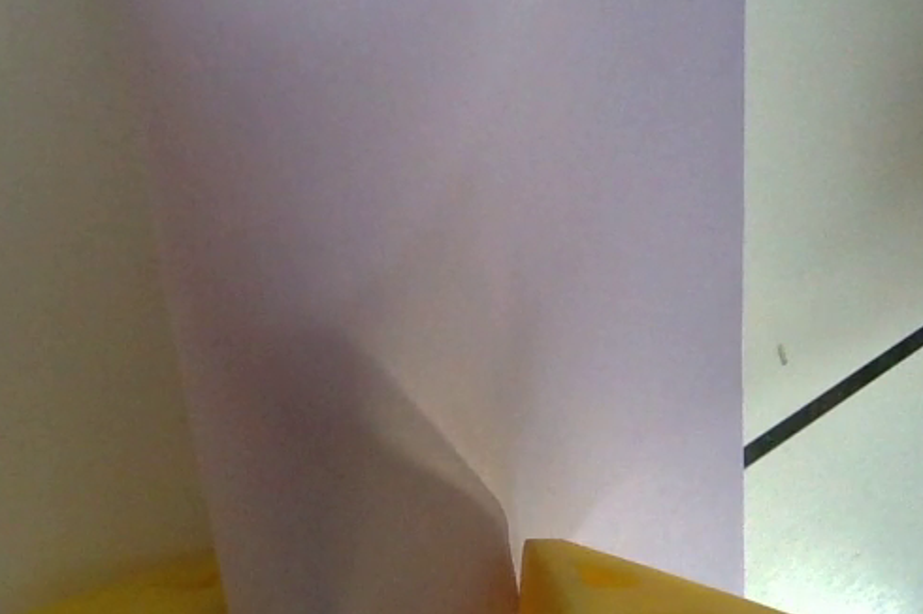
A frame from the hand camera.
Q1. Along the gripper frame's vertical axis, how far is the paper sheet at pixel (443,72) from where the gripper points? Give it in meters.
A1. 0.059m up

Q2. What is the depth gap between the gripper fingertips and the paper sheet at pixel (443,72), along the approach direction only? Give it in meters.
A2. 0.015m

